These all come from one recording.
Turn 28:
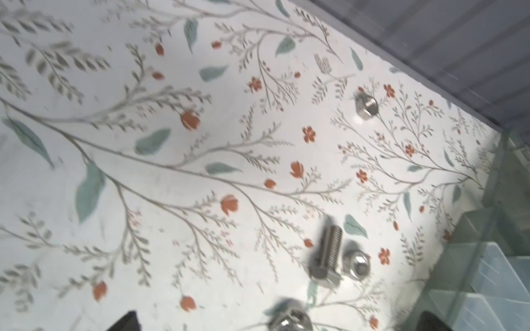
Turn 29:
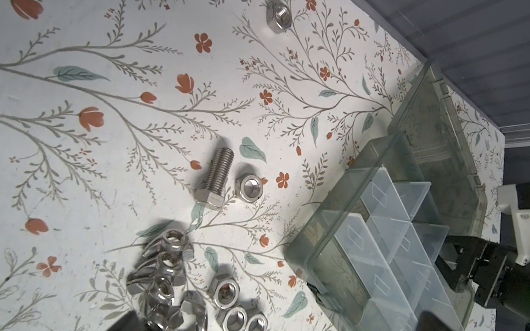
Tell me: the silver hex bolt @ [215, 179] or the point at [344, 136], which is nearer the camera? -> Comparing the silver hex bolt @ [215, 179] and the point at [344, 136], the smaller distance from the camera belongs to the silver hex bolt @ [215, 179].
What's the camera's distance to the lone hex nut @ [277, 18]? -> The z-distance from the camera to the lone hex nut @ [277, 18] is 28.2 centimetres.
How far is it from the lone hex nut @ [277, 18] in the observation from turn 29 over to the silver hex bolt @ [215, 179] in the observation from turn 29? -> The direct distance between the lone hex nut @ [277, 18] in the observation from turn 29 and the silver hex bolt @ [215, 179] in the observation from turn 29 works out to 16.6 centimetres.
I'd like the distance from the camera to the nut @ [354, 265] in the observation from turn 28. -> The range from the camera to the nut @ [354, 265] in the observation from turn 28 is 25.3 centimetres.
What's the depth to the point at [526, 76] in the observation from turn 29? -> Looking through the camera, the point at [526, 76] in the observation from turn 29 is about 46.7 centimetres away.
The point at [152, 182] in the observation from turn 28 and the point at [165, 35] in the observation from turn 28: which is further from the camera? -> Of the point at [152, 182] in the observation from turn 28 and the point at [165, 35] in the observation from turn 28, the camera is farther from the point at [165, 35] in the observation from turn 28.
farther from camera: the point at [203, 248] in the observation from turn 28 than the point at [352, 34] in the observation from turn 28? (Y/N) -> N.
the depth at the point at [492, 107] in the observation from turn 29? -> Judging by eye, the point at [492, 107] in the observation from turn 29 is 58.8 centimetres from the camera.
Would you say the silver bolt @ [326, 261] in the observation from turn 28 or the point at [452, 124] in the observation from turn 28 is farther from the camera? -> Between the silver bolt @ [326, 261] in the observation from turn 28 and the point at [452, 124] in the observation from turn 28, the object deeper in the scene is the point at [452, 124] in the observation from turn 28.
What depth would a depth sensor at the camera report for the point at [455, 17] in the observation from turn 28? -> Measured from the camera, the point at [455, 17] in the observation from turn 28 is 33.6 centimetres away.
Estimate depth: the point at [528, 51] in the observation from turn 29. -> The distance from the camera to the point at [528, 51] in the observation from turn 29 is 41.7 centimetres.
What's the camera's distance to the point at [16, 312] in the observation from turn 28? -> The point at [16, 312] in the observation from turn 28 sits 16.6 centimetres from the camera.
